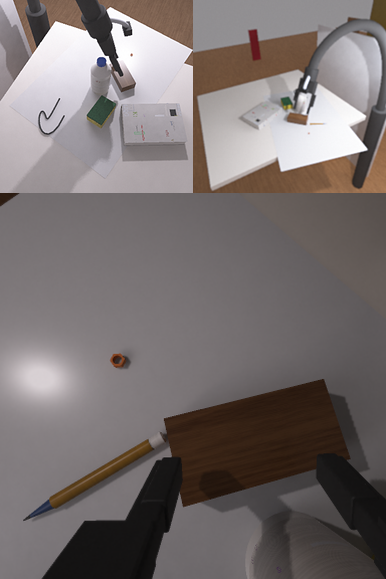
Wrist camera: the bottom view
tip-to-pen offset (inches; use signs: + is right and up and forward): [-3.8, -1.1, 1.5]
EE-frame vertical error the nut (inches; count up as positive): 2.0
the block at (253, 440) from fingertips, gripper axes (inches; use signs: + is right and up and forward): [0.3, 0.0, 1.4]
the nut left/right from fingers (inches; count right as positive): -3.7
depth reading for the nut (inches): 7.9
